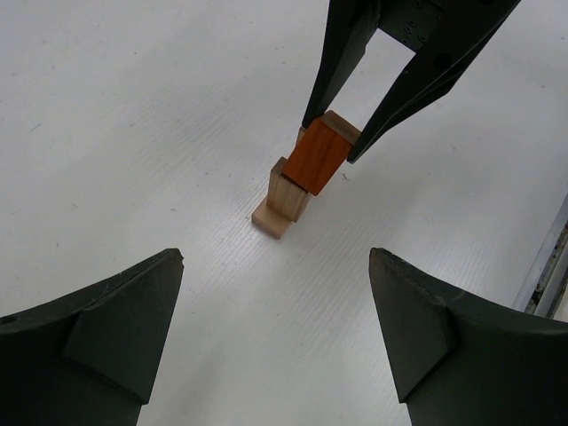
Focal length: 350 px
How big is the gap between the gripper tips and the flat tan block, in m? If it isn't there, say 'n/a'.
0.134m
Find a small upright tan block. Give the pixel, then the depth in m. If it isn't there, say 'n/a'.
(288, 190), 0.240m
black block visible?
no
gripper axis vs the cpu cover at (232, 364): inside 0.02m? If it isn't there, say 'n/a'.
n/a
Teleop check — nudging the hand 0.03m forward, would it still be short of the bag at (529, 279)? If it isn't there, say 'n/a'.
n/a
